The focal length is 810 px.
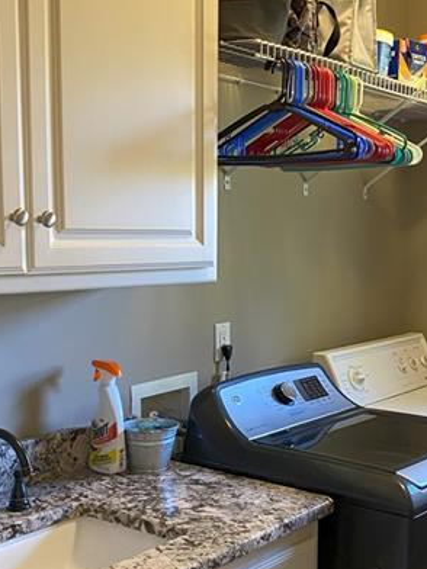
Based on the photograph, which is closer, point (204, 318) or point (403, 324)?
point (204, 318)

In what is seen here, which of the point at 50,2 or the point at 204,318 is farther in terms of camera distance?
the point at 204,318

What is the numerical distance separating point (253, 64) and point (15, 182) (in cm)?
89

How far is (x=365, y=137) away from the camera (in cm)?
192

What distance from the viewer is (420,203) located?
312cm

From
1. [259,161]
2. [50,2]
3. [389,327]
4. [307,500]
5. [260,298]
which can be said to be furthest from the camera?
[389,327]

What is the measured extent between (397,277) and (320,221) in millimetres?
588

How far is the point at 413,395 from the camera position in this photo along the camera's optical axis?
280cm

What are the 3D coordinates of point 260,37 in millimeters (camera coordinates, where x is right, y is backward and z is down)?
(111, -1907, -569)

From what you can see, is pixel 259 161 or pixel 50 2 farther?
pixel 259 161

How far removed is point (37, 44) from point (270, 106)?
2.28 feet

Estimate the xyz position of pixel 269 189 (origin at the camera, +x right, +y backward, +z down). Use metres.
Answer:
(0.17, -2.49, -0.29)

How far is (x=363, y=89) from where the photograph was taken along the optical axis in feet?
7.60

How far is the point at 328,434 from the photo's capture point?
2077mm

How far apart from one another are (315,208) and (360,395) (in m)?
0.64

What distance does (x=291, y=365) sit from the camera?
8.39 ft

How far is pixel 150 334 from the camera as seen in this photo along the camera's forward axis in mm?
2142

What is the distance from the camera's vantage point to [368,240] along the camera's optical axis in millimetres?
2963

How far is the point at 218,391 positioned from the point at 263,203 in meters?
0.69

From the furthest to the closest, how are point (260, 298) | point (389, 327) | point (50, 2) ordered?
point (389, 327), point (260, 298), point (50, 2)

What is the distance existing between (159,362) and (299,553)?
0.69m

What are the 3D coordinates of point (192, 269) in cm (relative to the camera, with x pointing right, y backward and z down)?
(-5, -180, -3)

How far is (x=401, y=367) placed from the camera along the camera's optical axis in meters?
2.88
